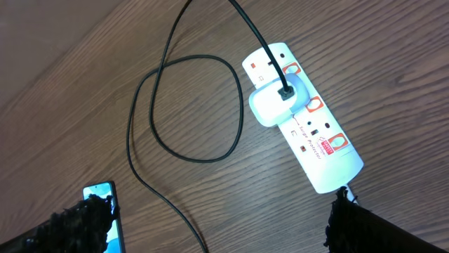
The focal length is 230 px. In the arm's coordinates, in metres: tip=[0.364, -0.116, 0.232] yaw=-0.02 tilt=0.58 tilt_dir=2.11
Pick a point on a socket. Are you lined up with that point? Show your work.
Socket: pixel (319, 143)
Where the gripper would land: (279, 160)
Error right in the image ≈ 0.052 m
Error up in the image ≈ 0.024 m
Image right, in the arm's axes = (cos(yaw), sin(yaw)) = (cos(-0.02), sin(-0.02)) = (1.000, -0.020)
Image up, in the arm's axes = (-sin(yaw), cos(yaw)) = (0.020, 1.000)
Move = error right × image right + error up × image up = 0.052 × (1.000, -0.020) + 0.024 × (0.020, 1.000) = (0.052, 0.023) m
New position = tip + move = (0.364, -0.116) + (0.052, 0.023) = (0.416, -0.093) m
Distance to move = √(0.052² + 0.023²) = 0.057 m
Lined up (within 0.02 m)? 0.057 ≥ 0.02, so no
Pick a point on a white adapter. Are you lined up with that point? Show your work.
White adapter: pixel (270, 105)
Where the gripper would land: (279, 160)
Error right in the image ≈ -0.004 m
Error up in the image ≈ 0.070 m
Image right, in the arm's axes = (cos(yaw), sin(yaw)) = (cos(-0.02), sin(-0.02)) = (1.000, -0.020)
Image up, in the arm's axes = (-sin(yaw), cos(yaw)) = (0.020, 1.000)
Move = error right × image right + error up × image up = -0.004 × (1.000, -0.020) + 0.070 × (0.020, 1.000) = (-0.003, 0.070) m
New position = tip + move = (0.364, -0.116) + (-0.003, 0.070) = (0.361, -0.046) m
Distance to move = √((-0.003)² + 0.070²) = 0.070 m
Lined up (within 0.02 m)? 0.070 ≥ 0.02, so no
